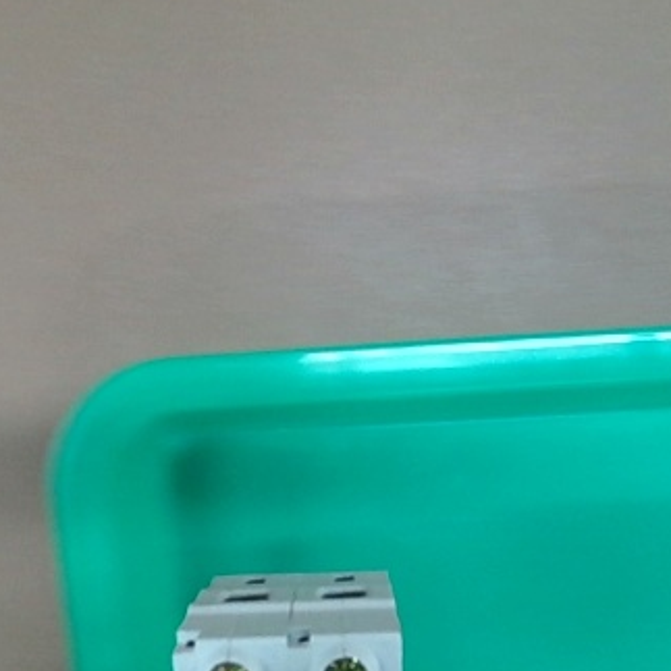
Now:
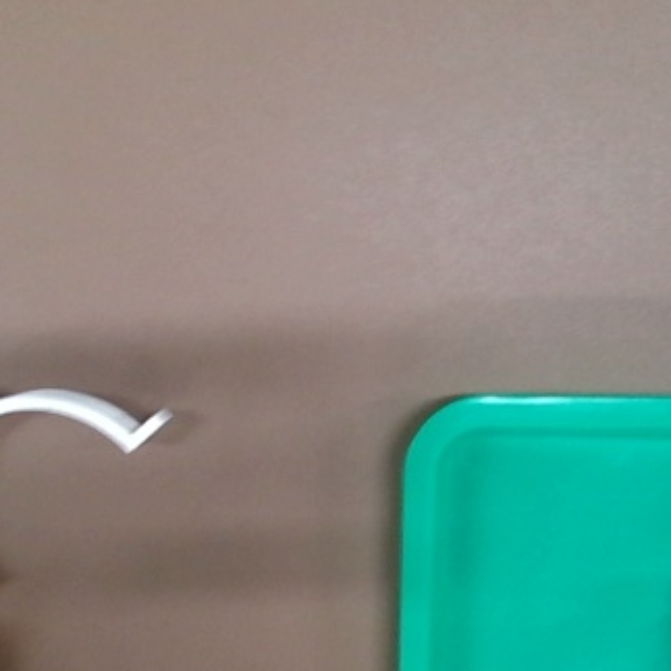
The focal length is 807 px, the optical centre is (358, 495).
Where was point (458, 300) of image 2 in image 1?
[141, 218]
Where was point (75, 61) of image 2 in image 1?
out of view
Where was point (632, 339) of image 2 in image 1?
[428, 257]
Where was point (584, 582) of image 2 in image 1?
hidden
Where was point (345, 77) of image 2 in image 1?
out of view
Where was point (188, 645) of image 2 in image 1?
out of view
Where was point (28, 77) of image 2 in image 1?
out of view
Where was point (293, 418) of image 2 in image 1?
out of view
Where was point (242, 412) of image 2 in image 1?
out of view
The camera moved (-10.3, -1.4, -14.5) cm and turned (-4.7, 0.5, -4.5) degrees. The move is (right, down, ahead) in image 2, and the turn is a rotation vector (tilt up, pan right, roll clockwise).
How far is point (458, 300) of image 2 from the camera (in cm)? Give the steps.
Match in image 1: (141, 218)
Lens distortion: small
With the camera's turn undone = (141, 218) rotated by (4.7, -0.5, 4.5) degrees = (152, 124)
Shift in x = 152 − 458 = -306 px
Pixels from centre = 152 − 358 = -206 px
Depth = (focal length × move right − pixels from centre × move ahead) / shift = (807 × (-10.3) − (-206) × (-14.5)) / (-306) = (-8312.1 − 2987) / (-306) = -11299.1 / (-306) = 36.9 cm
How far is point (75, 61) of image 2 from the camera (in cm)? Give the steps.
Match in image 1: out of view, so can't triangulate
Depth by eye ≈ 34.2 cm
